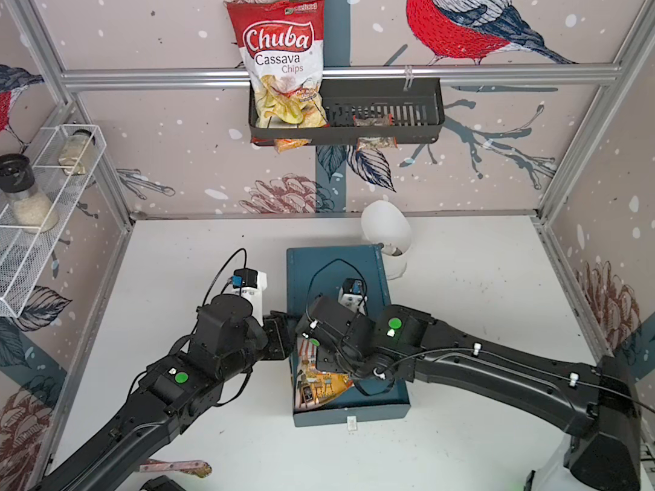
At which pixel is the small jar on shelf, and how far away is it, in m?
(72, 160), 0.843 m
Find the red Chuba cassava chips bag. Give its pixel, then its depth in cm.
(282, 39), 82.2 cm
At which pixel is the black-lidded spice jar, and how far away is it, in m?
(33, 211), 0.741 m
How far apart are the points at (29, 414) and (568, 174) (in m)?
1.36
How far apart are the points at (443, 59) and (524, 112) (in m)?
0.26
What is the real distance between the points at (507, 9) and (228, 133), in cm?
66.6
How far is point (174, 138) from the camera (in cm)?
109.2
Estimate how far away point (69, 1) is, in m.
0.85
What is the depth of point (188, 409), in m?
0.53
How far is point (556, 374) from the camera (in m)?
0.45
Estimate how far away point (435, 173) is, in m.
1.20
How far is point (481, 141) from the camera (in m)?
1.13
